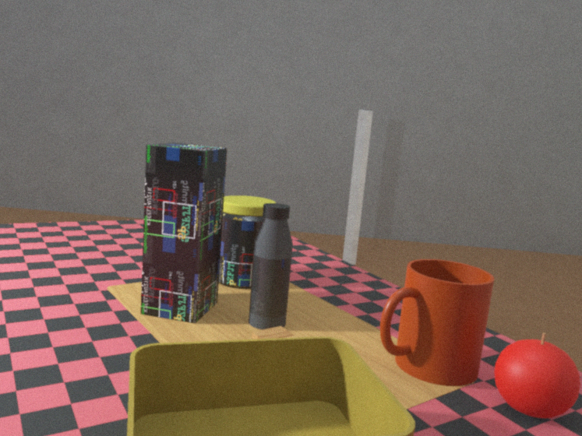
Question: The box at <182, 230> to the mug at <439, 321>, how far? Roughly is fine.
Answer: about 28 cm

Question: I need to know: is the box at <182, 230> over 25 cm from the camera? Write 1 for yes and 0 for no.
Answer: 1

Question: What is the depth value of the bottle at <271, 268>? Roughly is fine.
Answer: about 58 cm

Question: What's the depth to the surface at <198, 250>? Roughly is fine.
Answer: about 57 cm

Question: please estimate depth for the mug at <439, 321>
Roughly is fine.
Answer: about 49 cm

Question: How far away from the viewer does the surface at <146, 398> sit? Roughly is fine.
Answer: about 40 cm

